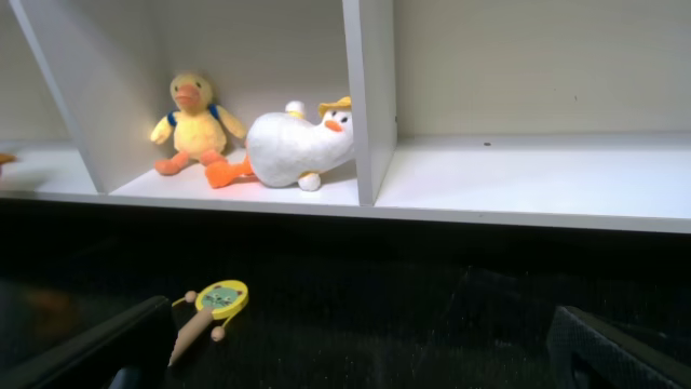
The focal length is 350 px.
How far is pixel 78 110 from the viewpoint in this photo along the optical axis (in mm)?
371

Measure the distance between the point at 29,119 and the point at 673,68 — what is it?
0.994 m

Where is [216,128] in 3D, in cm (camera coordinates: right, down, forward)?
(-16.6, -9.1, 46.1)

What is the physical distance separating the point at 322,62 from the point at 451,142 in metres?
0.192

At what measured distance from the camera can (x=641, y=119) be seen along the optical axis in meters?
0.413

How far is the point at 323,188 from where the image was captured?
362 millimetres

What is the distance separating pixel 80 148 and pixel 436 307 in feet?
1.340

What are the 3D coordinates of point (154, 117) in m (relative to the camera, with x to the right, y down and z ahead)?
(-0.251, -0.107, 0.468)

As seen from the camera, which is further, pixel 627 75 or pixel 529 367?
pixel 627 75

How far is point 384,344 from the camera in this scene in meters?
0.292

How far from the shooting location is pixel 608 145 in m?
0.394

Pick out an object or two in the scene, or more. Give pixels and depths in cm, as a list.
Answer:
- drum [216,300]: 33.7 cm

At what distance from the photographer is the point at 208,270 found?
0.403 m

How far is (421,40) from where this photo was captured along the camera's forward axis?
1.409 ft

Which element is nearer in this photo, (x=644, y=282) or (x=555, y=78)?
(x=644, y=282)

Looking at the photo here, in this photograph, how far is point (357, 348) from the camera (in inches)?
11.44

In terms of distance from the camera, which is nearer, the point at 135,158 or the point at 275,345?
the point at 275,345

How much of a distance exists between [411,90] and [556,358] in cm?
42.4
